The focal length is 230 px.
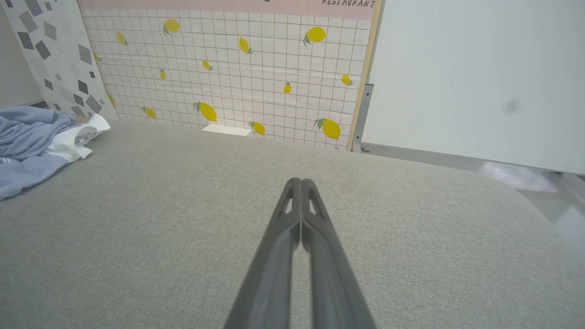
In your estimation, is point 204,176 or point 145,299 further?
point 204,176

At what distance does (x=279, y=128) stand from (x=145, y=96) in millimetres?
694

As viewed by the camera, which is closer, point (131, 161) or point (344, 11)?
point (131, 161)

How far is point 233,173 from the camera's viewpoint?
381 millimetres

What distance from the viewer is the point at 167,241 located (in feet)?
0.87

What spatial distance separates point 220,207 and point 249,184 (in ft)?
0.20

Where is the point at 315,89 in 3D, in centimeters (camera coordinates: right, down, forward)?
(8.8, -29.4, 89.8)

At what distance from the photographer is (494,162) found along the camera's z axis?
106.1 cm

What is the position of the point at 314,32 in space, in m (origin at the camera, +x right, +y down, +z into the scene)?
(0.073, -0.467, 0.796)

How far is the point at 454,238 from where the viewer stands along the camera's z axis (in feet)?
1.00

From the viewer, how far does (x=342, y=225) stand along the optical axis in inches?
11.86

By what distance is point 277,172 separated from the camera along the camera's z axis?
1.277 ft

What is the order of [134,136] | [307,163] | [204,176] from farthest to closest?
1. [134,136]
2. [307,163]
3. [204,176]

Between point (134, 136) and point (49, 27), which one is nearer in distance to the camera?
point (134, 136)

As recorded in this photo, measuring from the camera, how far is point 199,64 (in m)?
0.94

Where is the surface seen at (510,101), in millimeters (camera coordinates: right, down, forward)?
(912, -260, 915)

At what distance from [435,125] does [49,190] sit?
126.7 cm

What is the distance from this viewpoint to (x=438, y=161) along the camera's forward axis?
1107 millimetres

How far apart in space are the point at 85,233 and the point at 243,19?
83.5 cm

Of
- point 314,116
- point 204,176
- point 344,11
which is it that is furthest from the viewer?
point 314,116

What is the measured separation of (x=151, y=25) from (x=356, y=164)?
1.01m

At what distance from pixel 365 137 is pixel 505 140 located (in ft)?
2.03

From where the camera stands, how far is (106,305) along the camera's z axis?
205mm
